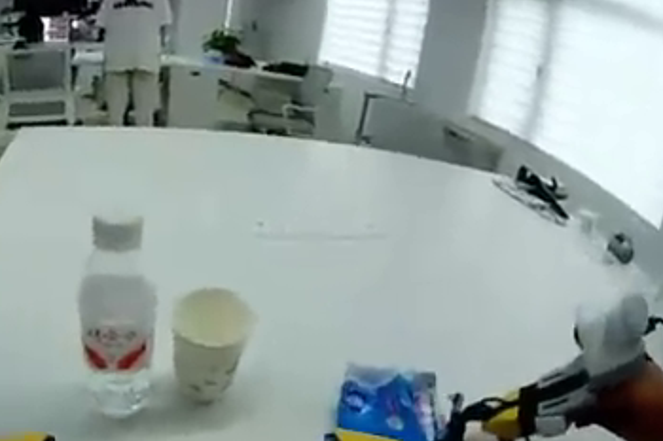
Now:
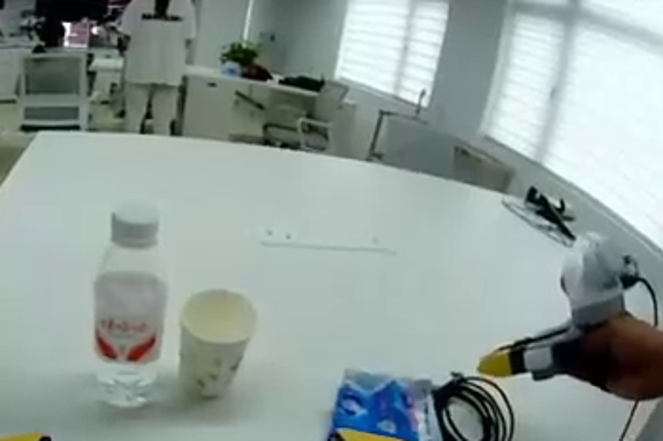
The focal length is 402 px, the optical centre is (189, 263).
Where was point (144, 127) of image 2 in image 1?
[127, 119]
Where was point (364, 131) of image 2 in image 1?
[351, 114]
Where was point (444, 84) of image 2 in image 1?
[429, 65]
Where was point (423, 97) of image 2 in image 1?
[408, 79]
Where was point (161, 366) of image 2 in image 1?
[154, 372]
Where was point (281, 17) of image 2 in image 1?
[262, 4]
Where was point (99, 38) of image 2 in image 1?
[80, 32]
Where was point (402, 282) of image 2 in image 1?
[398, 269]
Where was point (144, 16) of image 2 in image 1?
[116, 4]
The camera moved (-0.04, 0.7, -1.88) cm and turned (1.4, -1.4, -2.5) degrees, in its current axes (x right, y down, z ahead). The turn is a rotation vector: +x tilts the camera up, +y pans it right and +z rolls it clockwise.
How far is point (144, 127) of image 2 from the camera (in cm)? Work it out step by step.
In image 1: (127, 119)
Lens distortion: too large to triangulate
Estimated depth: about 292.7 cm
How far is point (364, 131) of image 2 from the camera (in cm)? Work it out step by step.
In image 1: (351, 114)
Lens distortion: too large to triangulate
Estimated depth: about 345.0 cm
